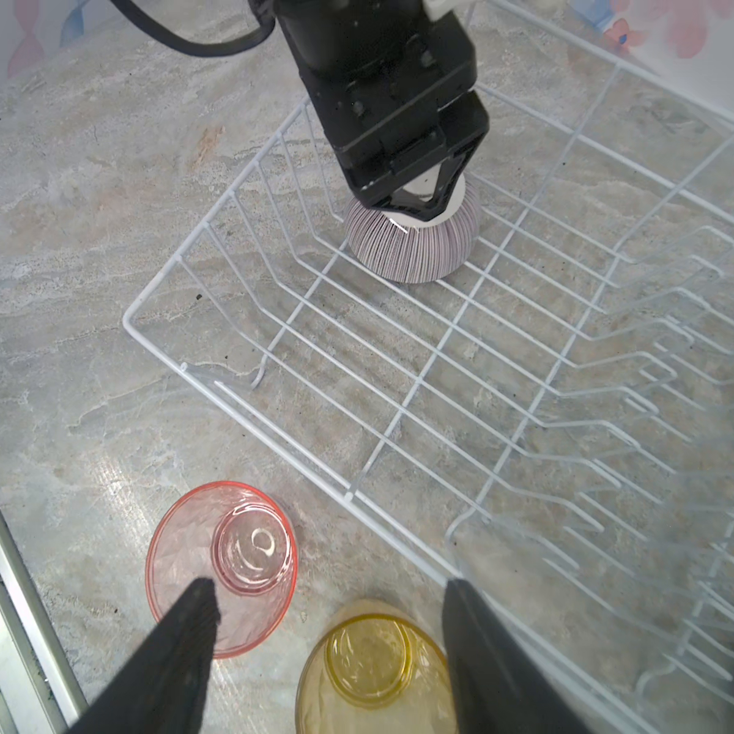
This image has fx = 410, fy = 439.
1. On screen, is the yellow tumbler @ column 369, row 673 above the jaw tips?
no
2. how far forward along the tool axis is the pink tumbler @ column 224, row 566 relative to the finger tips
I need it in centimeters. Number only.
15.0
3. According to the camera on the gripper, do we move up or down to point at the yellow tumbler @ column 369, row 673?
down
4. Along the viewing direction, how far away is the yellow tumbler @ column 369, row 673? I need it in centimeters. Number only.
28.5
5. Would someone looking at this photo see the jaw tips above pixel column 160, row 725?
yes
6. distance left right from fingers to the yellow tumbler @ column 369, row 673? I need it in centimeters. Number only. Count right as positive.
3.1
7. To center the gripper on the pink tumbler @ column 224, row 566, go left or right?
left
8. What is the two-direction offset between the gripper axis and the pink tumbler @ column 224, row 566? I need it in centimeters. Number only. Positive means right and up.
[-7.5, -17.4]
